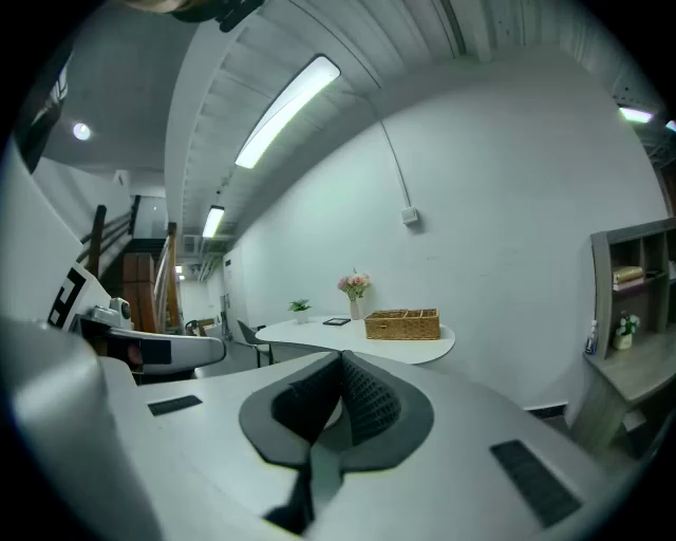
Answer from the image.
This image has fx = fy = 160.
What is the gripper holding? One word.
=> Nothing
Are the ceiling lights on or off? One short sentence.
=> The ceiling lights are on.
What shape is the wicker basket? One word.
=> Rectangular
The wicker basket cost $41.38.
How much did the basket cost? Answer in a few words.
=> It cost $41.38
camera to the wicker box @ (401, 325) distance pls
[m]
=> 0.6
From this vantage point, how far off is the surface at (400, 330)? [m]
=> 0.6
